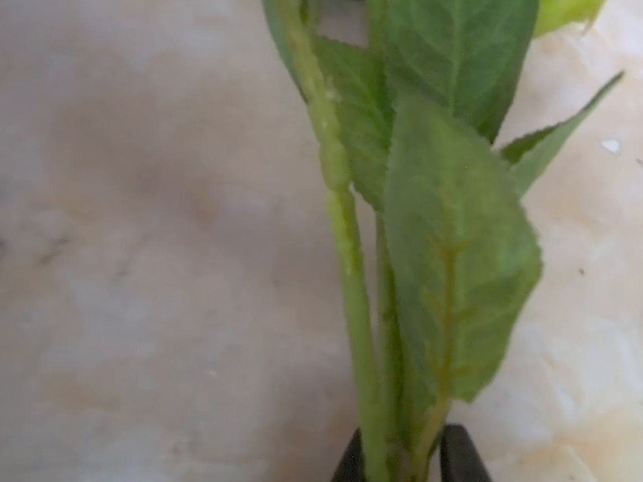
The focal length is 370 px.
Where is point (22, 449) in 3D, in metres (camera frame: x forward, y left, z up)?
(0.097, 0.062, -0.042)

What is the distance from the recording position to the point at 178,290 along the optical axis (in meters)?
0.102

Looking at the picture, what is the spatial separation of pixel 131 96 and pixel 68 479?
0.084 metres

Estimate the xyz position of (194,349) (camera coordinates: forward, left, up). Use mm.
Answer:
(100, 29, -24)

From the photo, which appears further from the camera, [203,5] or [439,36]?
[203,5]

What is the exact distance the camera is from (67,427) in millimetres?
98

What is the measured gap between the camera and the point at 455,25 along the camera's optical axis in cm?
7.0

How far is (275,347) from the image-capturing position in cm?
10.0

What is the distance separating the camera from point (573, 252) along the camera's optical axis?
10.3 centimetres

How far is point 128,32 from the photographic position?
0.361 feet

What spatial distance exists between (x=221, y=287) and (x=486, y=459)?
0.083 meters

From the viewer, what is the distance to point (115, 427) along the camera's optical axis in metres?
0.098

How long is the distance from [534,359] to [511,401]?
0.013 m

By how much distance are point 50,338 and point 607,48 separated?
181 millimetres

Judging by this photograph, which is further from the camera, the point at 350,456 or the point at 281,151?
the point at 281,151

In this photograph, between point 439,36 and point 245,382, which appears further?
point 245,382

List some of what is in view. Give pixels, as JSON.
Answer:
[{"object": "bouquet", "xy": [458, 253]}]

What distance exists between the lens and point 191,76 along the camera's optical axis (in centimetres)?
10.9
